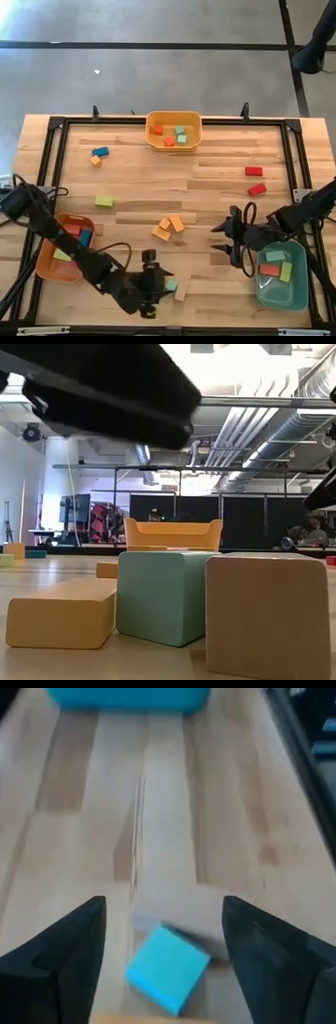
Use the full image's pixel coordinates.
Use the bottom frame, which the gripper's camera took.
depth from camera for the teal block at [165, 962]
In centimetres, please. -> ~14.2cm
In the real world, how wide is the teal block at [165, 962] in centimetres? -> ~3.1cm
